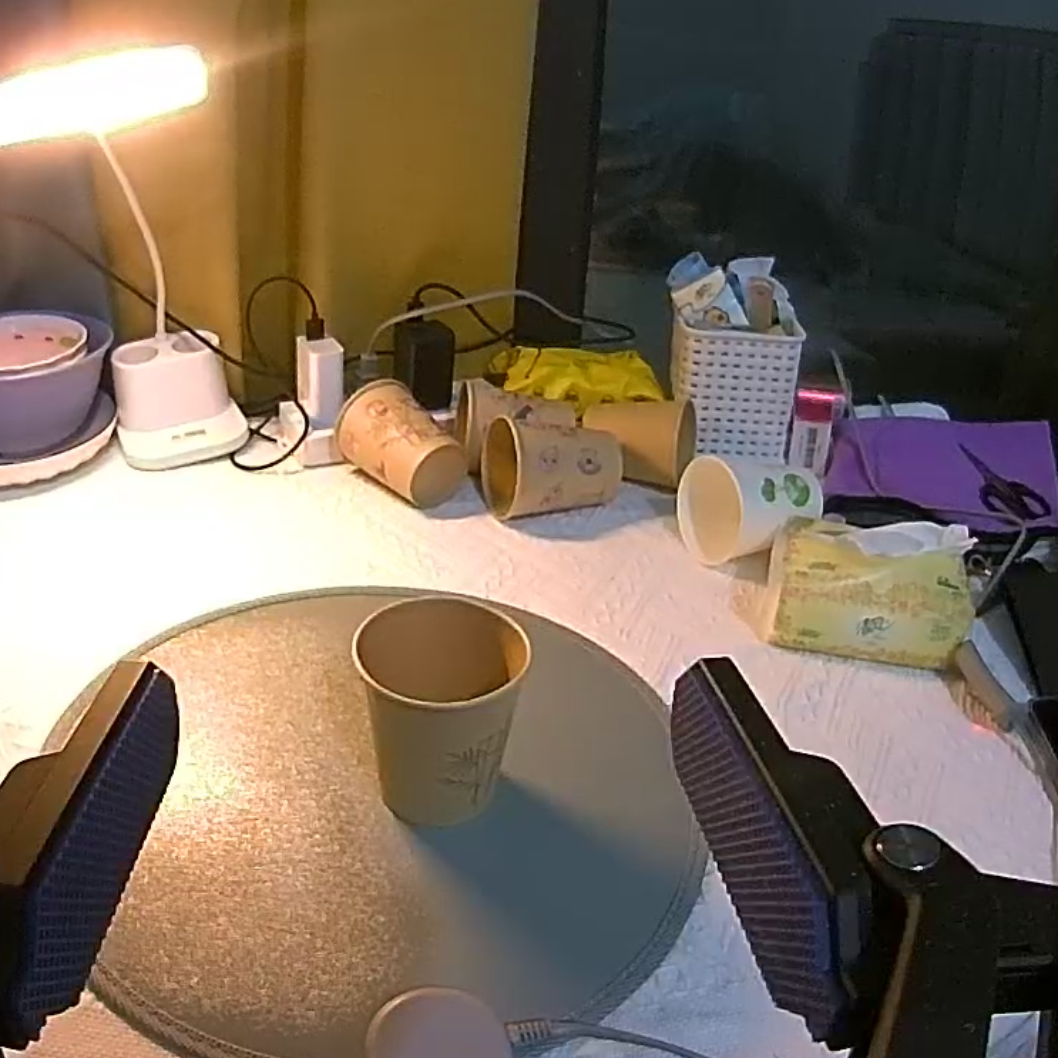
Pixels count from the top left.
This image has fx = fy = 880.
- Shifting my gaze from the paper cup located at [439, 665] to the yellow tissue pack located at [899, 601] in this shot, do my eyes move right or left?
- Right.
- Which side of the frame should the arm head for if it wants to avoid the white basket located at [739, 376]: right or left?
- Left.
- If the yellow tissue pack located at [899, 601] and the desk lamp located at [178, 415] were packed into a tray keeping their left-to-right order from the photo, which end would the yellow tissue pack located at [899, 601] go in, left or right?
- Right.
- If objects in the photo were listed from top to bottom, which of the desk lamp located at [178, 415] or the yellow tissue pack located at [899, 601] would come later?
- The yellow tissue pack.
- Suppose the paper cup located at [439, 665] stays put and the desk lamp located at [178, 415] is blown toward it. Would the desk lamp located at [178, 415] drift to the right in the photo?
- Yes.
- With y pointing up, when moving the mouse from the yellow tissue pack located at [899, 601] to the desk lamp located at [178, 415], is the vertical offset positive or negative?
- Positive.
